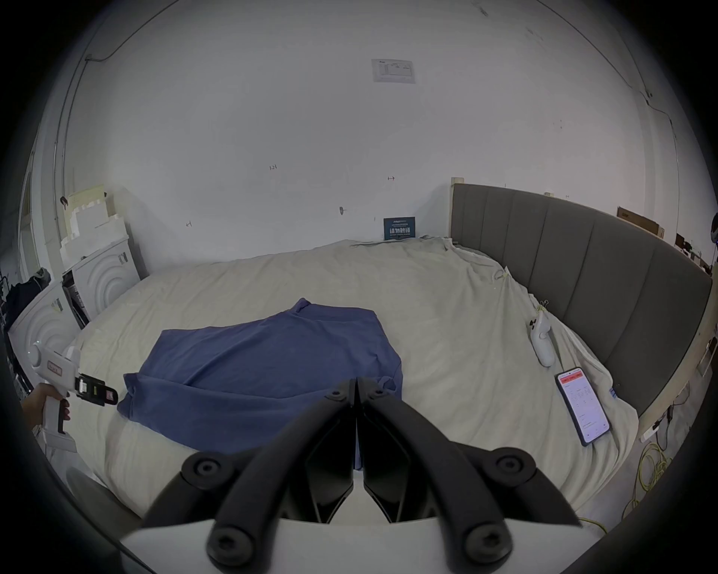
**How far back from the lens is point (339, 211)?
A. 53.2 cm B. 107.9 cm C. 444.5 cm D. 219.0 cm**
B

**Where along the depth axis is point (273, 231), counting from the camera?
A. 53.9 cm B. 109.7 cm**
B

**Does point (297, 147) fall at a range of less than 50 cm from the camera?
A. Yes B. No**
B

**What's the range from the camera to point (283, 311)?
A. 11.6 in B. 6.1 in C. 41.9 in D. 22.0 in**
D

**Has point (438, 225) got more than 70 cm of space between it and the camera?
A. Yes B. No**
A

